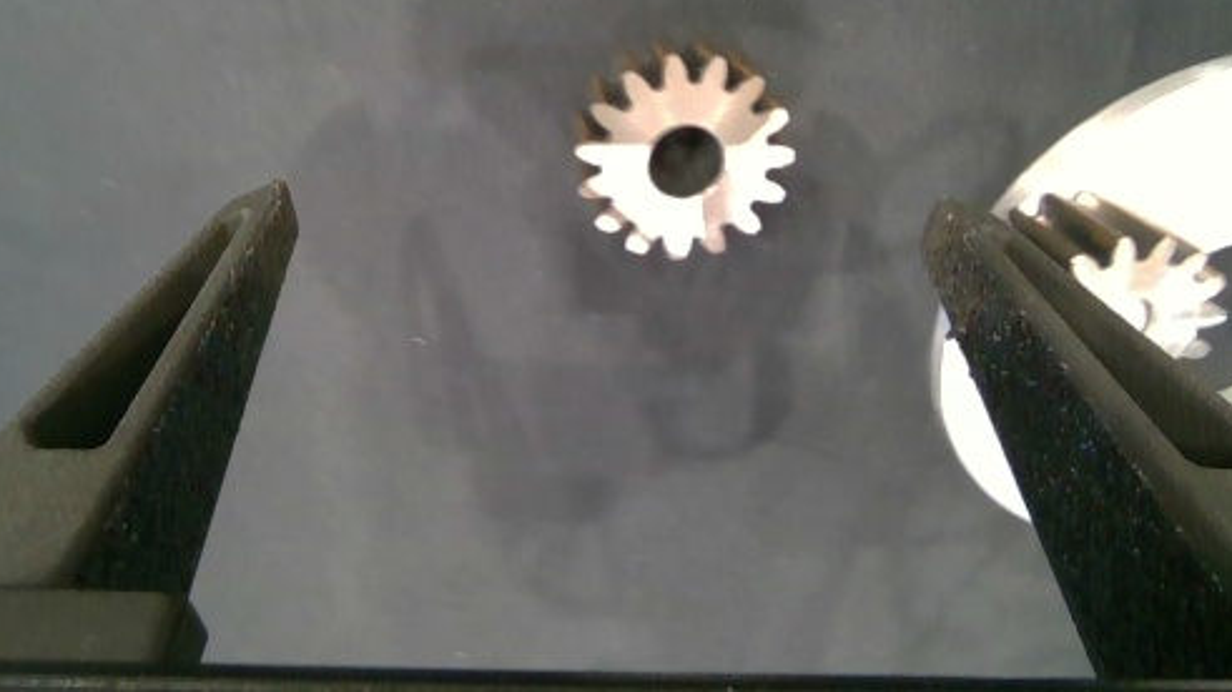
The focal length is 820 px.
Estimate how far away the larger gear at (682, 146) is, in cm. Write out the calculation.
Physical span ≈ 3.9 cm
Opposite edges: (666, 55), (699, 243)
Span in the image = √((699 − 666)² + (243 − 55)²) = 191 px
Distance = focal length × physical span / span in the image = 820 × 3.9 / 191 = 16.7 cm
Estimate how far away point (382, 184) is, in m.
0.19
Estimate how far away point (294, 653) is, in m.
0.25
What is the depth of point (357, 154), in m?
0.19
